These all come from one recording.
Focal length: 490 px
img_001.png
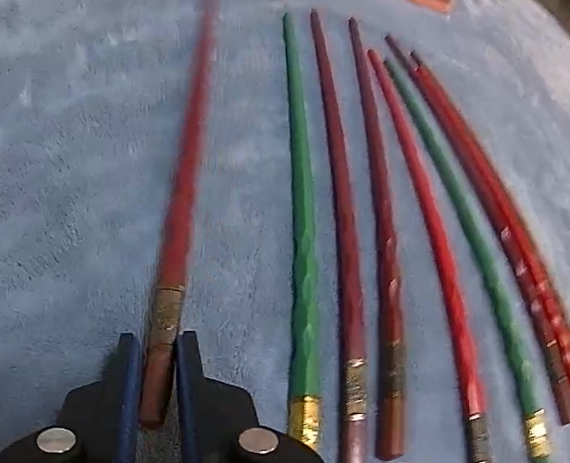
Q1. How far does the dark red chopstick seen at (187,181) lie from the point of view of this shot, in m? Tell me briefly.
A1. Somewhere near 0.168 m.

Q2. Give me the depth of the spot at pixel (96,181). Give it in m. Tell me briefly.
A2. It's 0.153 m away.

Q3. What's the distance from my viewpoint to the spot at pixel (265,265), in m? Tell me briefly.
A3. The camera is 0.164 m from the spot at pixel (265,265).

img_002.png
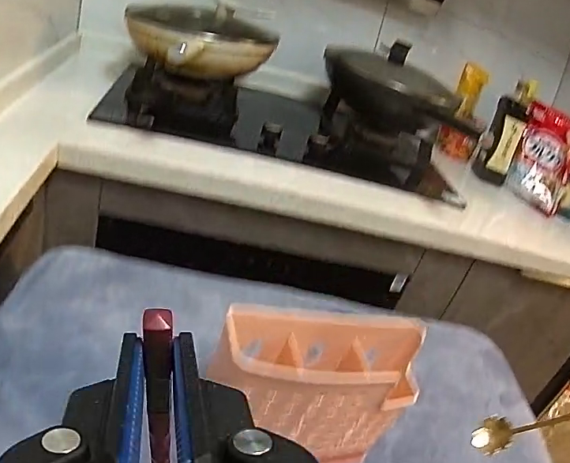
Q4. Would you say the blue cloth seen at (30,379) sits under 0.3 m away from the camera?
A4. No

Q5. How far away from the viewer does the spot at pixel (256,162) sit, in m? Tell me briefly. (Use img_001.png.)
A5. 0.186 m.

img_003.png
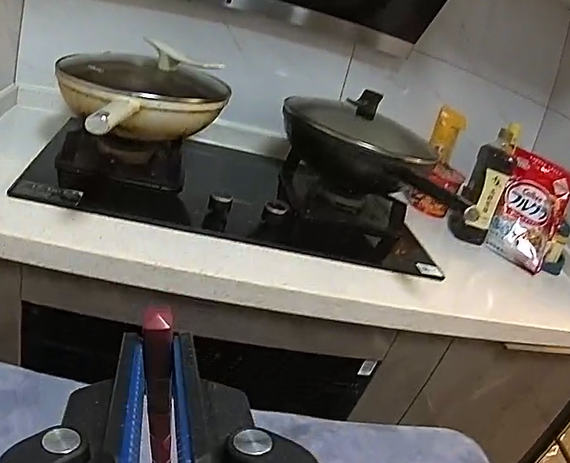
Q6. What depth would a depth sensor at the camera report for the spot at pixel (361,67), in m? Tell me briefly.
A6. I'd say 1.155 m.

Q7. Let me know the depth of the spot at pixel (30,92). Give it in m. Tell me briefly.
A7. The spot at pixel (30,92) sits about 1.021 m away.

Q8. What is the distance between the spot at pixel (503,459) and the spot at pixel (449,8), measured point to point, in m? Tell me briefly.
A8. The distance is about 1.148 m.

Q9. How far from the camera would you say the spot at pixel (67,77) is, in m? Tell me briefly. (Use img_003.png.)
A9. I'd estimate 0.713 m.

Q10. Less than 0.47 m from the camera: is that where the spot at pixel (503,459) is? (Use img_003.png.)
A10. No

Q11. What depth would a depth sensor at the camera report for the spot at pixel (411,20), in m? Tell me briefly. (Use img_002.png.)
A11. Looks like 1.225 m.

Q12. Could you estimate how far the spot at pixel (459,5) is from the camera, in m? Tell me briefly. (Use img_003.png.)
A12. Somewhere near 1.121 m.

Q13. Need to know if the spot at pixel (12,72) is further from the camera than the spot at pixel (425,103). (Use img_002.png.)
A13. No

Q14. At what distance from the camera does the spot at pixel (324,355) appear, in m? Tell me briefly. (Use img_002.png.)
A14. Roughly 0.424 m from the viewpoint.

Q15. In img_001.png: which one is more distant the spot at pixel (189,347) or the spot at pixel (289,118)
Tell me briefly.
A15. It would be the spot at pixel (289,118).

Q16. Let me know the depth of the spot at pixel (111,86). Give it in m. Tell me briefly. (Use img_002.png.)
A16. 0.952 m or so.

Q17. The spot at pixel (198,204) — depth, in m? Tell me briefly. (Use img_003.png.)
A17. Maybe 0.817 m.

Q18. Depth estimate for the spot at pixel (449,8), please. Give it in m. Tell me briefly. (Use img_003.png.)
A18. I'd estimate 1.122 m.

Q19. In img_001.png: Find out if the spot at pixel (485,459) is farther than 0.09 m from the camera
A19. Yes

